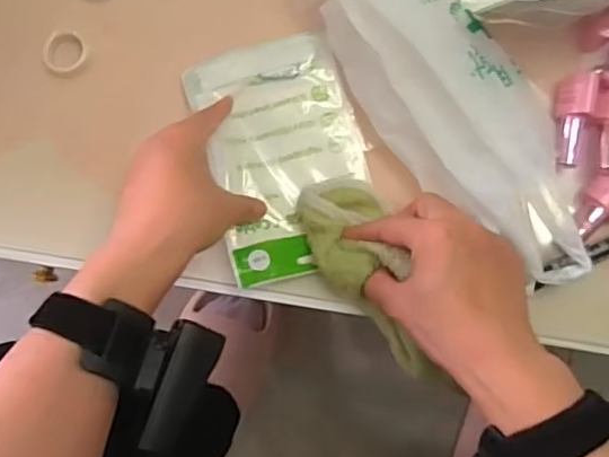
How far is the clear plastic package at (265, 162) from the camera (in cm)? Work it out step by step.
Opposite edges: (248, 47), (312, 275)
Actual span: about 17.5 cm
Span in the image = sqrt((312 - 248)^2 + (275 - 47)^2) = 237 px
Focal length: about 630 px
Distance = focal length * actual span / span in the image = 630 * 17.5 / 237 = 46.5 cm
